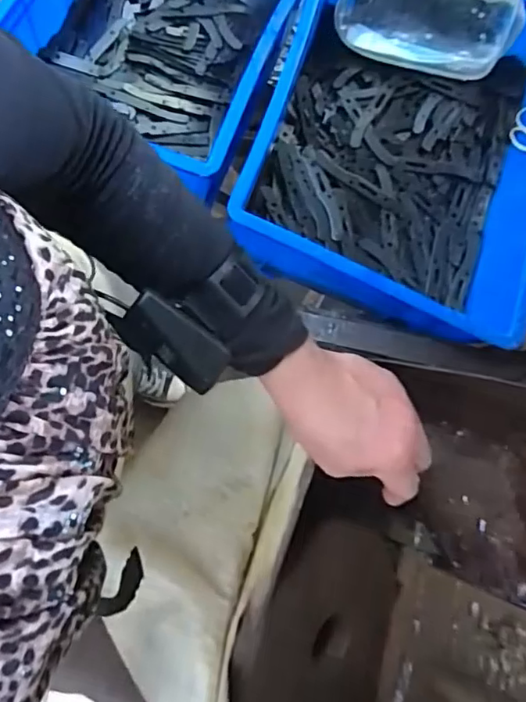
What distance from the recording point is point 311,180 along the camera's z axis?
0.656 metres

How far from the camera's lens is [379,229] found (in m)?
0.663

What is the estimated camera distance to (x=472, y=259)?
2.195ft

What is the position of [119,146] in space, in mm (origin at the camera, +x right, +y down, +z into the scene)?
(-86, -124, 315)

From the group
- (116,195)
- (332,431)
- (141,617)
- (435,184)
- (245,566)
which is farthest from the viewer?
(435,184)

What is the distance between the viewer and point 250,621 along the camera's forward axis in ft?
1.575

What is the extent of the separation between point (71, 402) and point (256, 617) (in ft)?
1.034

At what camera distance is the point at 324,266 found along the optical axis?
556 mm

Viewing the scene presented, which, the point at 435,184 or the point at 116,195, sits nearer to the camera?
the point at 116,195

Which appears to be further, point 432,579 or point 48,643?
point 432,579

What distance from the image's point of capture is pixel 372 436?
0.401 meters

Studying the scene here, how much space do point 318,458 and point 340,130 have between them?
16.77 inches

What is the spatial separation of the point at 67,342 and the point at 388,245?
0.500 m

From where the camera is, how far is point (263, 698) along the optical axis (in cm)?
49.1

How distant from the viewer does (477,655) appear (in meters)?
0.524

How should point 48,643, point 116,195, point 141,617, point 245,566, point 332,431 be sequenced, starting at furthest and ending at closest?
point 141,617, point 245,566, point 332,431, point 116,195, point 48,643

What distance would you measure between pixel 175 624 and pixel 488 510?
344 millimetres

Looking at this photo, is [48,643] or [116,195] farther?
[116,195]

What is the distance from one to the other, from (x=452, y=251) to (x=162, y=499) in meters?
0.426

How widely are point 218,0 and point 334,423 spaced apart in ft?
1.897

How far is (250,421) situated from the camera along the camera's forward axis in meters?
0.579

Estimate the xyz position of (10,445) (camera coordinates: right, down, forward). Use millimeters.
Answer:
(-99, 36, 215)

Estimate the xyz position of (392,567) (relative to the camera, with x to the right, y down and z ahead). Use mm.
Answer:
(115, 195, 596)
